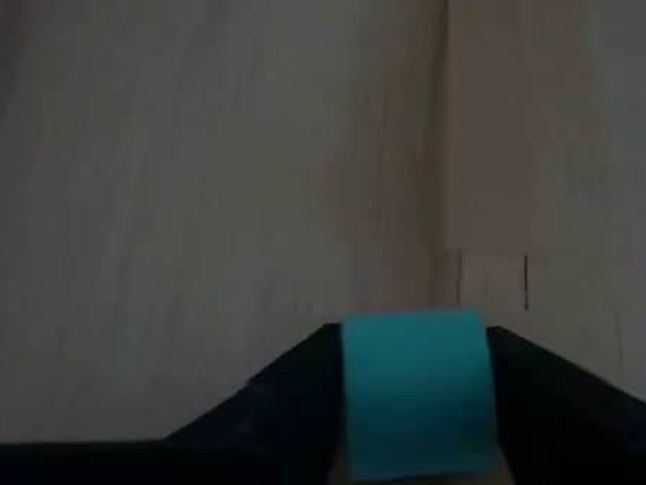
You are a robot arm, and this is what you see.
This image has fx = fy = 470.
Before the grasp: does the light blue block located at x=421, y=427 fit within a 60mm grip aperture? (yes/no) yes
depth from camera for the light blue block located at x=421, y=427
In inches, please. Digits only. 3.5
